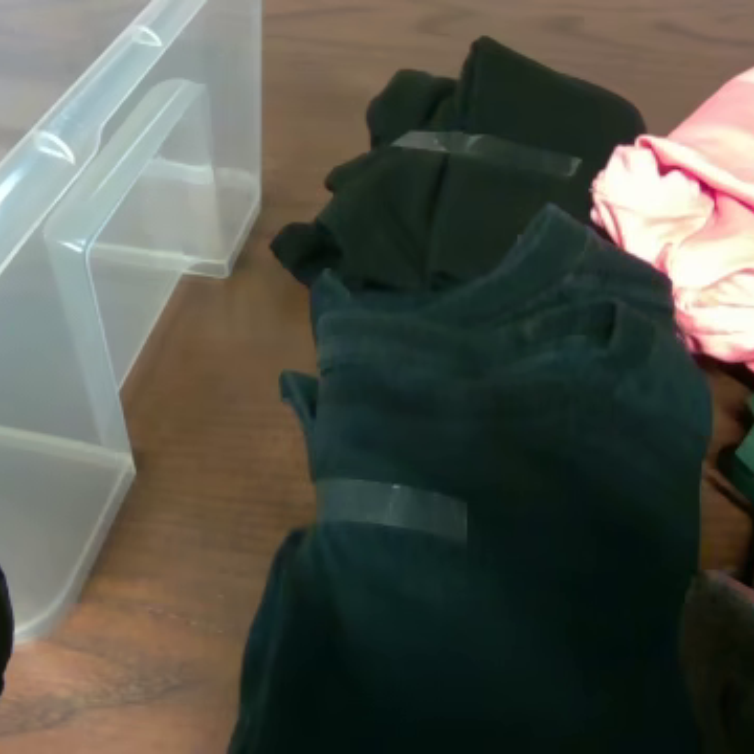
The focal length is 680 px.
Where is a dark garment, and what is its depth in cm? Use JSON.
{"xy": [505, 398], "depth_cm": 22.0}
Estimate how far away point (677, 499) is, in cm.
20.7
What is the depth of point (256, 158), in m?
0.332
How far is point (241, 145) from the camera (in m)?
0.314
